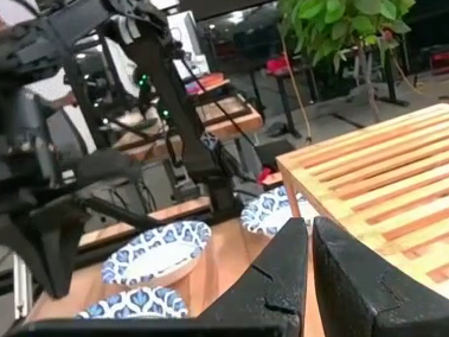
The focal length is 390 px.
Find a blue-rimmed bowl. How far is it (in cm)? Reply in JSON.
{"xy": [158, 258], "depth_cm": 68.5}
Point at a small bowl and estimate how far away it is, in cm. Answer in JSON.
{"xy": [265, 214], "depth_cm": 71.3}
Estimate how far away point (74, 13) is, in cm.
45.7
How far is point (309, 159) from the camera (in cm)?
44.9
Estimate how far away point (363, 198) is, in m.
0.321
